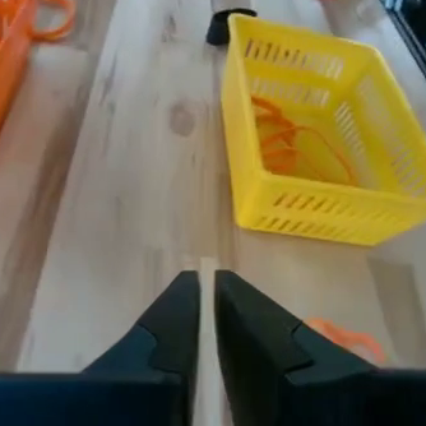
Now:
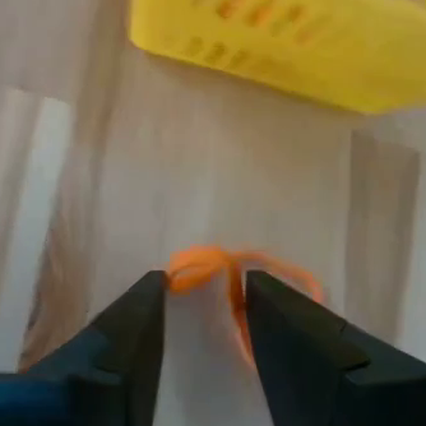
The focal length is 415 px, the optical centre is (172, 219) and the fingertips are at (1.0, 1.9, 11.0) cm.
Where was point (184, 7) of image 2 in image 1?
[259, 204]
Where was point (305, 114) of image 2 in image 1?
[337, 251]
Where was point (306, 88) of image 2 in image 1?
[332, 237]
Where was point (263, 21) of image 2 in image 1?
[298, 205]
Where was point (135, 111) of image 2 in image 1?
[247, 258]
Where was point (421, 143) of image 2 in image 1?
[411, 260]
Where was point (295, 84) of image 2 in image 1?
[325, 235]
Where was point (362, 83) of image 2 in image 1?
[361, 230]
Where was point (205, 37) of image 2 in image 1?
[273, 217]
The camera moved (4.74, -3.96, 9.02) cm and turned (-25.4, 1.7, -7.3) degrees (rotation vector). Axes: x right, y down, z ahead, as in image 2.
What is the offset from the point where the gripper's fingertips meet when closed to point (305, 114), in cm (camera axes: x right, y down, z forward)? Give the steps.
In image 1: (337, 251)
Lens distortion: small
Without the rotation = (337, 251) rotated by (25.4, -1.7, 7.3) degrees = (338, 83)
Parallax in x = 338 - 305 = 33 px
Pixels from centre = 338 - 172 = 166 px
Depth = (focal length * move right - pixels from centre * move ahead) / parallax = (415 * 4.74 - 166 * 9.02) / 33 = (1967.1 - 1497.32) / 33 = 469.78 / 33 = 14.2 cm
Right of the camera = (x - centre x) * depth / focal length = (305 - 172) * 14.2 / 415 = 4.6 cm
Down from the camera = (y - centre y) * depth / focal length = (114 - 219) * 14.2 / 415 = -3.6 cm
From the fingertips = (right, down, depth) - fingertips = (4.6, -3.6, 14.2) - (1.0, 1.9, 11.0) = (3.6, -5.5, 3.2) cm
Would closing now pinch that exact spot? no
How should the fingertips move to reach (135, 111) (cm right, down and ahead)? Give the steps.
In image 1: (247, 258)
Lens distortion: small
Without the rotation = (247, 258) rotated by (25.4, -1.7, 7.3) degrees = (244, 78)
Parallax in x = 244 - 135 = 109 px
Pixels from centre = 244 - 172 = 72 px
Depth = (focal length * move right - pixels from centre * move ahead) / parallax = (415 * 4.74 - 72 * 9.02) / 109 = (1967.1 - 649.44) / 109 = 1317.66 / 109 = 12.1 cm
Right of the camera = (x - centre x) * depth / focal length = (135 - 172) * 12.1 / 415 = -1.1 cm
Down from the camera = (y - centre y) * depth / focal length = (111 - 219) * 12.1 / 415 = -3.1 cm
From the fingertips = (right, down, depth) - fingertips = (-1.1, -3.1, 12.1) - (1.0, 1.9, 11.0) = (-2.1, -5.0, 1.1) cm
Would closing now pinch that exact spot? no
